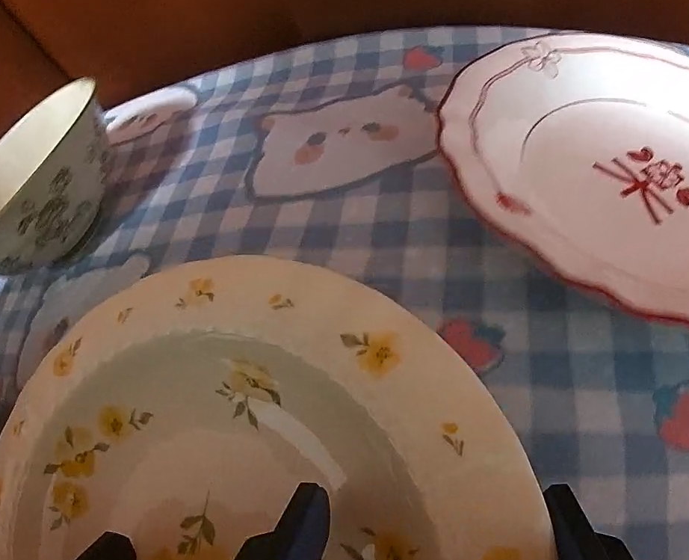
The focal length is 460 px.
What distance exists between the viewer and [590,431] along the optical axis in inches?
4.72

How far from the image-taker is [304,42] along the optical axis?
29.8 cm

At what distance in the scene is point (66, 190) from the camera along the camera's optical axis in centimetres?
19.2

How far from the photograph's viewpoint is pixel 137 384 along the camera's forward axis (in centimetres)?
14.4

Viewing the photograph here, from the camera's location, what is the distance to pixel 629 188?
0.161m

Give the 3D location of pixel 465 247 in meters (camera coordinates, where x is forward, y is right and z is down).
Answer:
(0.169, 0.045, -0.013)

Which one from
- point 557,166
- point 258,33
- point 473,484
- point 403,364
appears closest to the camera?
point 473,484

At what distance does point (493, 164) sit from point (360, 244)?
0.060 meters

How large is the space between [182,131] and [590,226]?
243 mm

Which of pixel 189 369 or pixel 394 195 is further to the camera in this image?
pixel 394 195

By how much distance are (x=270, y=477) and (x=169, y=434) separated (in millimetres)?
42

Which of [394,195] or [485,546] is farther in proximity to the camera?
[394,195]

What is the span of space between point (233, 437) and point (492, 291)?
0.329 ft

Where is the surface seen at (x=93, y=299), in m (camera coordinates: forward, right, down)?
(0.214, -0.131, 0.003)

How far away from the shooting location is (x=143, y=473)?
0.463 ft

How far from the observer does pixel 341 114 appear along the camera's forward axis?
0.782 ft

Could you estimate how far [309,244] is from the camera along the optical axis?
19.0 cm

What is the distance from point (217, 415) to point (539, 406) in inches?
4.05

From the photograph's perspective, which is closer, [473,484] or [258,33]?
[473,484]

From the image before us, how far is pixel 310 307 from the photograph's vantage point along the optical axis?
0.421 feet

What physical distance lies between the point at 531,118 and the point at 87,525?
24.5cm

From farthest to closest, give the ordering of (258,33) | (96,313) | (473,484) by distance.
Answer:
(258,33), (96,313), (473,484)

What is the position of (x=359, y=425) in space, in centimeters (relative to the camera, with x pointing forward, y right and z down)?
(11.1, 0.3, 3.6)
